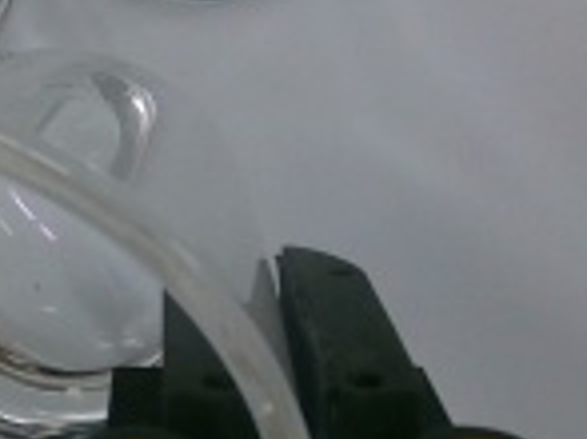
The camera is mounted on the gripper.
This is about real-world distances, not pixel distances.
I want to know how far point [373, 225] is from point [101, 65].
My estimate is 8.0 centimeters.

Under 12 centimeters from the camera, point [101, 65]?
No

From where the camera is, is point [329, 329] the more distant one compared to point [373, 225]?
No

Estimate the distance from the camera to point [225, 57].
Approximately 21.7 centimeters.

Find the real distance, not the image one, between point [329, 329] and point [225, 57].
Around 13.9 centimeters.

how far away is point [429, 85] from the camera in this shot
The camera is 21.1 centimeters from point [429, 85].

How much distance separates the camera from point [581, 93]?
Looks like 20.8 centimeters.

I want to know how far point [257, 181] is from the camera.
20.2 centimeters or so.

